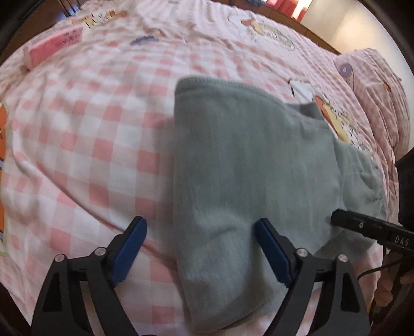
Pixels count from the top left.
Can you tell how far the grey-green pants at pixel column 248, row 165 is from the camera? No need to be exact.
Roughly 4 in.
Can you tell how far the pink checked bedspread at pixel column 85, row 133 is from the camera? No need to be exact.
Roughly 4 in.
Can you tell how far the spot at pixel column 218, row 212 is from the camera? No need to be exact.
Roughly 4 in.
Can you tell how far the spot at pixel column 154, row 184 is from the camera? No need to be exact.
Roughly 4 in.
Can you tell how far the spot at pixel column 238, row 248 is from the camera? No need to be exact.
Roughly 4 in.
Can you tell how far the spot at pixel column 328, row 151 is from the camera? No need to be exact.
Roughly 6 in.
